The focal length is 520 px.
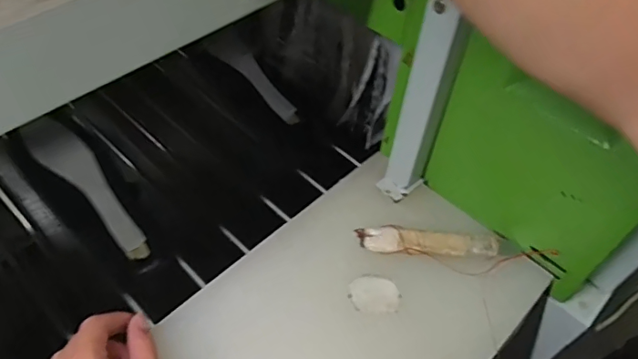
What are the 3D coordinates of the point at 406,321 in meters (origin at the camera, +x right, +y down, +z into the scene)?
(0.083, 0.134, 0.488)

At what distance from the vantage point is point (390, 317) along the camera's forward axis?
0.488m

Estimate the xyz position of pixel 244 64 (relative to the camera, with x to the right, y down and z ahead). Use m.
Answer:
(-0.102, -0.158, 0.706)

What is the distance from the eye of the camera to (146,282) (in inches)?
21.43

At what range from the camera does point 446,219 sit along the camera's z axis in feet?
1.844

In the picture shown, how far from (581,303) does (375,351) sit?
0.243 meters

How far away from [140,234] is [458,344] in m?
0.345

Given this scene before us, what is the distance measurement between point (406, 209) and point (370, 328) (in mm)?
152

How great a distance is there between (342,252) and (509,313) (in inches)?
6.74

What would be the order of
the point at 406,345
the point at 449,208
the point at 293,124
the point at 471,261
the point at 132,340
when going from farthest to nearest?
the point at 293,124, the point at 449,208, the point at 471,261, the point at 406,345, the point at 132,340

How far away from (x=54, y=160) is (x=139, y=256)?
14.4cm

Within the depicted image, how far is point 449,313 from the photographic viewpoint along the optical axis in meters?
0.497

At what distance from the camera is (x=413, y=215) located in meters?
0.572

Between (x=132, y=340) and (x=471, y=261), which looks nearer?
(x=132, y=340)

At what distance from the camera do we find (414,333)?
48.3cm

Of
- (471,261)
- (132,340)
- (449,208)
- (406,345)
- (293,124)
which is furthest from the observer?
(293,124)

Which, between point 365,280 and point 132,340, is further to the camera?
point 365,280

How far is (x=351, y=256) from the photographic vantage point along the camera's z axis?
20.63 inches

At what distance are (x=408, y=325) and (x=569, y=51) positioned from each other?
0.297m

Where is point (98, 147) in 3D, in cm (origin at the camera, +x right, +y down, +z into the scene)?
(-25.1, -3.7, 58.8)

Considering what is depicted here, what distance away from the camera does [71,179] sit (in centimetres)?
56.3

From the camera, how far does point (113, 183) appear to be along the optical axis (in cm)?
57.6

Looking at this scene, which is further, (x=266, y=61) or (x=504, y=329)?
(x=266, y=61)
